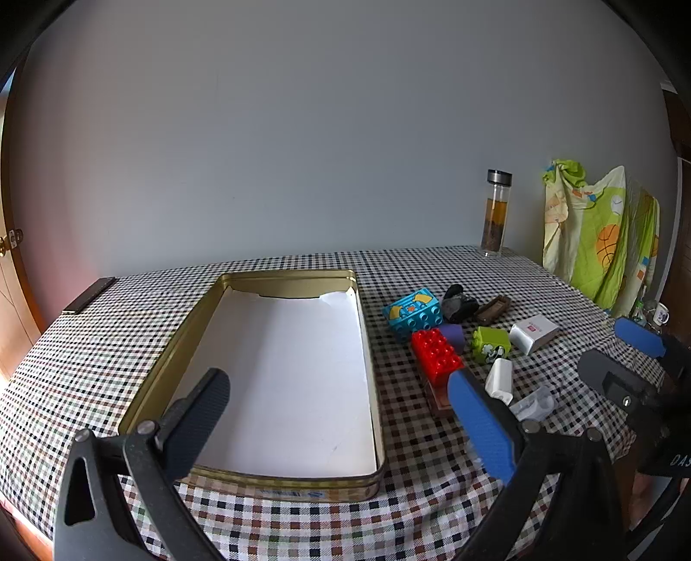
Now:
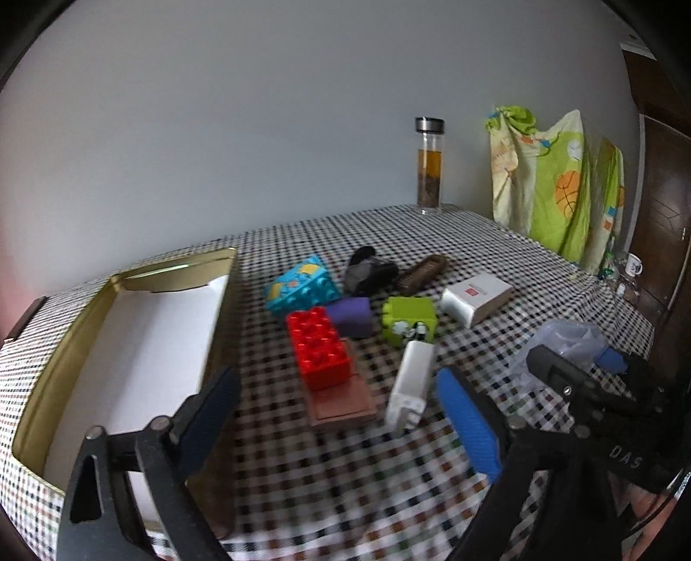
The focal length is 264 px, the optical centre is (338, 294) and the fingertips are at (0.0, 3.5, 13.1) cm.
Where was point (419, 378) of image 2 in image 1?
[507, 382]
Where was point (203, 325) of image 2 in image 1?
[329, 332]
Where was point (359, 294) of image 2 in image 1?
[453, 322]
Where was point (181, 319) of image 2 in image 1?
[302, 323]
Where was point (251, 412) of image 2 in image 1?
[384, 402]
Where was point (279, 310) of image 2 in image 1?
[401, 327]
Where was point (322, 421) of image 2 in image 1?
[444, 408]
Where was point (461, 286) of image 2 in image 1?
[524, 323]
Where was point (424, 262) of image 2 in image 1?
[494, 301]
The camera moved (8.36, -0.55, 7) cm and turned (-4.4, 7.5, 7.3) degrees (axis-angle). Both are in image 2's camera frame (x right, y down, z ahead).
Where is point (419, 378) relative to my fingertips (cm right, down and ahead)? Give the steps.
Same point in image 1: (507, 382)
Lens distortion: too large to triangulate
Estimated depth ≈ 14.5 cm
Right of the camera ≈ 4.8 cm
Down from the camera ≈ 5.0 cm
Offset = (right, down, depth) - fingertips = (4.8, 5.0, 14.5) - (0.0, 3.5, 13.1) = (4.8, 1.5, 1.4) cm
Would the fingertips close on that exact spot? maybe
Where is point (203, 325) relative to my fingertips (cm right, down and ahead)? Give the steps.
Same point in image 1: (329, 332)
Lens distortion: too large to triangulate
Estimated depth ≈ 23.7 cm
Right of the camera ≈ -13.4 cm
Down from the camera ≈ 3.1 cm
Offset = (right, down, depth) - fingertips = (-13.4, 3.1, 23.7) - (0.0, 3.5, 13.1) = (-13.4, -0.4, 10.6) cm
Would the fingertips close on that exact spot? no
